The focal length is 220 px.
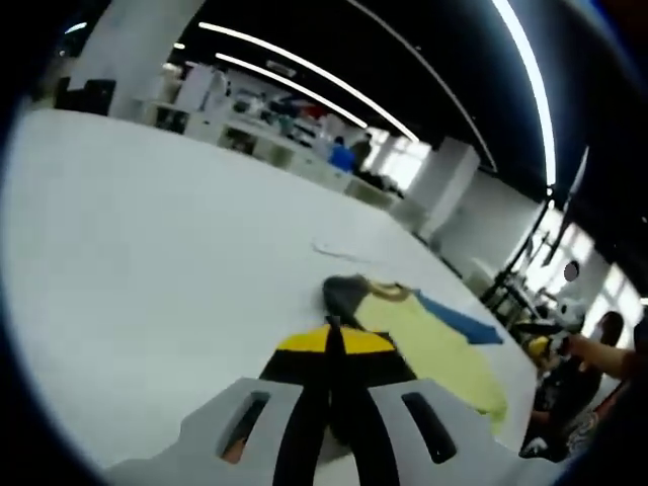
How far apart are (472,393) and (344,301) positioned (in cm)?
26.2

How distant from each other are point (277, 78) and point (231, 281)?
6503 mm

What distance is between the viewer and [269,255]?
324mm

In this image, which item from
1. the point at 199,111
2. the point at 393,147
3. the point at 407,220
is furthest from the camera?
the point at 393,147

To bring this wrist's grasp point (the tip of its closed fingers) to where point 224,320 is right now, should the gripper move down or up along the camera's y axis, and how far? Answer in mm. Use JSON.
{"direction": "down", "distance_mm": 33}

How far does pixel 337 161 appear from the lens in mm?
2588

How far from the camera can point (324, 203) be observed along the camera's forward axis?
0.76m

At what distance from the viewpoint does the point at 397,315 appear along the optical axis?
34.3 centimetres

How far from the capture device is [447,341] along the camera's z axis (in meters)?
0.34

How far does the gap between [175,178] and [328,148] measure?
259.0cm

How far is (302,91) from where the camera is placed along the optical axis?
5.12m

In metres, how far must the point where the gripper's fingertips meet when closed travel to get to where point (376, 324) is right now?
0.20

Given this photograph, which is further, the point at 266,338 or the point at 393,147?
the point at 393,147

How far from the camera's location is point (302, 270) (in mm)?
336

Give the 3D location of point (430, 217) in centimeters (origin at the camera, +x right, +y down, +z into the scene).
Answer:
(192.3, -40.3, 388.9)

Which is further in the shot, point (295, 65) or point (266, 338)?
point (295, 65)

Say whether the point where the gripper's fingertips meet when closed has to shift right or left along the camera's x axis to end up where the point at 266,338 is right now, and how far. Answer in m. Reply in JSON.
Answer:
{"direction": "left", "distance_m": 0.065}

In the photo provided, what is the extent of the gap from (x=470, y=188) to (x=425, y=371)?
525.0 cm

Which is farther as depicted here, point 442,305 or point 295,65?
point 295,65

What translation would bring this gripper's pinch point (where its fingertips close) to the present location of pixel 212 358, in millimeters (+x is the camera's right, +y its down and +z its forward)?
(-101, 54, 18)

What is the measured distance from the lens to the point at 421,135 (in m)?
4.77

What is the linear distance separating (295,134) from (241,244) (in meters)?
5.52

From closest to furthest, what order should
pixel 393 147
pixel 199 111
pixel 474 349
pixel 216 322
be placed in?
pixel 216 322
pixel 474 349
pixel 199 111
pixel 393 147

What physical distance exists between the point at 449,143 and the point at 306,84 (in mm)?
4126

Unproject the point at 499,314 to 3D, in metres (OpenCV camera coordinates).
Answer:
(1.790, 0.820, 1.675)

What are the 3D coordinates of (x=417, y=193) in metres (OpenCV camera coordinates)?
(1.820, -0.938, 4.285)

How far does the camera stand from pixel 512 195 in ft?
11.13
